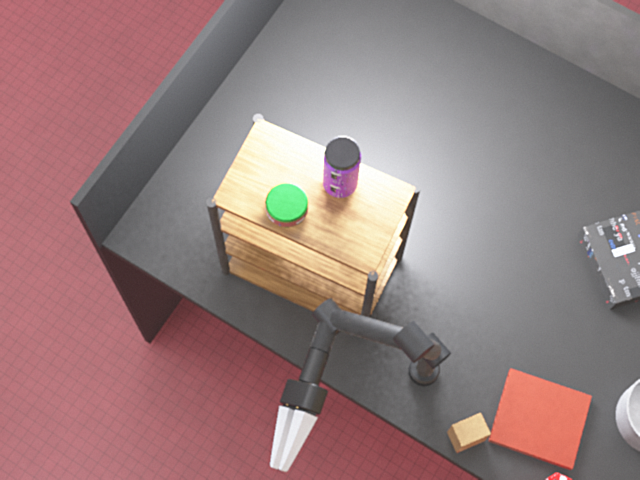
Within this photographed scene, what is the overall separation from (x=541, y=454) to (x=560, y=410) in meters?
0.110

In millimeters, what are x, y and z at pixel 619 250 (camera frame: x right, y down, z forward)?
(703, 25, 2464)

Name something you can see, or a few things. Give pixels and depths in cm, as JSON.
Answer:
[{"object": "can", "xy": [286, 204], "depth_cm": 205.3}]

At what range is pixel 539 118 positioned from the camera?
264.3 centimetres

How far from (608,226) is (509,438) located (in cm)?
56.1

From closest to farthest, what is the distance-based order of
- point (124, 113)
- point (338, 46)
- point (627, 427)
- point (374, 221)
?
1. point (374, 221)
2. point (627, 427)
3. point (338, 46)
4. point (124, 113)

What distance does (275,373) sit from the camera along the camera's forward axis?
10.858 ft

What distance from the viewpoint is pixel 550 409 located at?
2361 millimetres

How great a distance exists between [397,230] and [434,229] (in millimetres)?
331

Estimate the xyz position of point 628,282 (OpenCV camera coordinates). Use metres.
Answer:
(0.716, 0.099, 2.437)

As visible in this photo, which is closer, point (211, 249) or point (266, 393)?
point (211, 249)

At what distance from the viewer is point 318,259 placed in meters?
2.196

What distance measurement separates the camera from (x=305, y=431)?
2.025 metres

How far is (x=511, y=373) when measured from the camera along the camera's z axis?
238.9 cm

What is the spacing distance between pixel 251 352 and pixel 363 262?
135.4 cm

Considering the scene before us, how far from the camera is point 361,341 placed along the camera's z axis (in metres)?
2.432

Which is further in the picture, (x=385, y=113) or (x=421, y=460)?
(x=421, y=460)

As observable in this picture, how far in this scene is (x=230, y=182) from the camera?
82.92 inches
